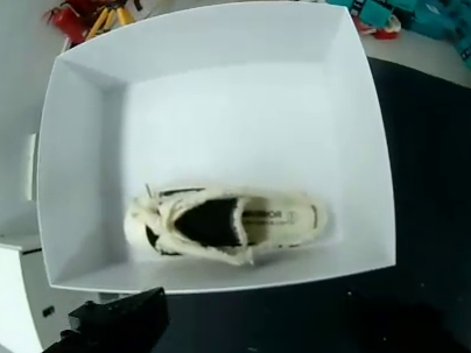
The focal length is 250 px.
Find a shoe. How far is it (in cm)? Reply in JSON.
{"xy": [225, 224], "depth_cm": 27.7}
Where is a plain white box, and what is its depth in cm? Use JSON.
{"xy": [248, 94], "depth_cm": 33.9}
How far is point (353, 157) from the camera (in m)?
0.283
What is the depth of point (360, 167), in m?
0.264
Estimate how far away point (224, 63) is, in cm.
32.9
